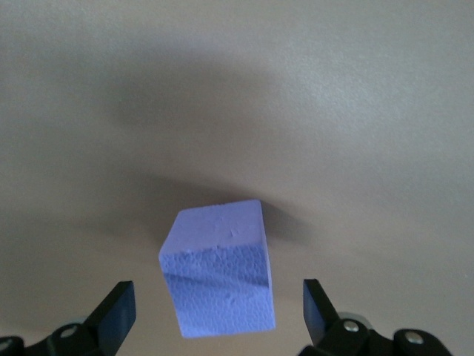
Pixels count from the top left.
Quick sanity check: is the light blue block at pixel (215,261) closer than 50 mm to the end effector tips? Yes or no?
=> Yes
